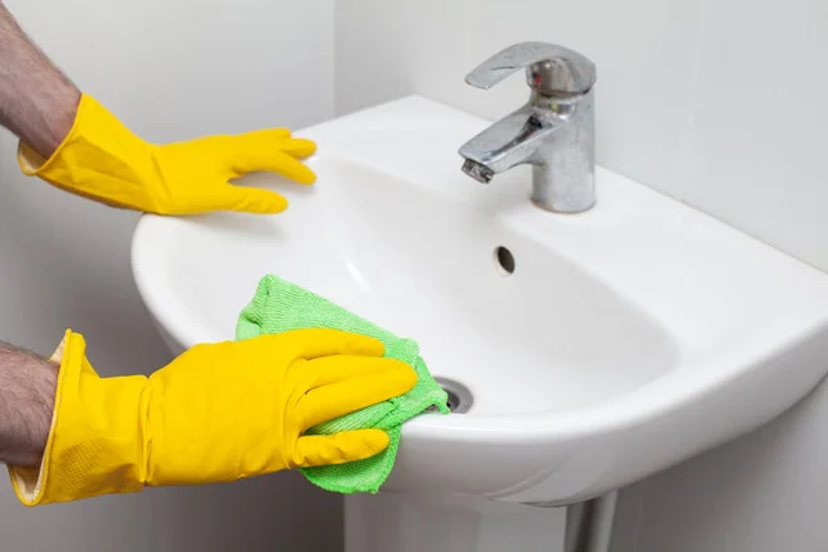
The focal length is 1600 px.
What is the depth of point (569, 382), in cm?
130.5
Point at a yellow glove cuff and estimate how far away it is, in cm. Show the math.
Location: (89, 435)
Edges: (68, 500), (106, 378)
Span in pixels = √((106 - 68)² + (500 - 378)²) = 128 px
True span ≈ 8.7 cm
Depth = focal length · true span / span in pixels = 1600 · 8.7 / 128 = 108.7 cm
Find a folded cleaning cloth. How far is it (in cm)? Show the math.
Location: (385, 416)
Edges: (272, 275), (393, 460)
Span in pixels = √((393 - 272)² + (460 - 275)²) = 221 px
True span ≈ 16.1 cm
Depth = focal length · true span / span in pixels = 1600 · 16.1 / 221 = 116.6 cm
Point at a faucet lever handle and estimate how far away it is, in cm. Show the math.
Location: (538, 69)
Edges: (467, 75), (595, 72)
Span in pixels = √((595 - 467)² + (75 - 72)²) = 128 px
True span ≈ 10.0 cm
Depth = focal length · true span / span in pixels = 1600 · 10.0 / 128 = 125.0 cm
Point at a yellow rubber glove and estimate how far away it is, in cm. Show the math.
Location: (210, 416)
Edges: (8, 468), (414, 374)
Span in pixels = √((414 - 8)² + (468 - 374)²) = 417 px
True span ≈ 28.5 cm
Depth = focal length · true span / span in pixels = 1600 · 28.5 / 417 = 109.4 cm
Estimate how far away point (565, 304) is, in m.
1.297
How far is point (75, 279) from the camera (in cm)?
156.2
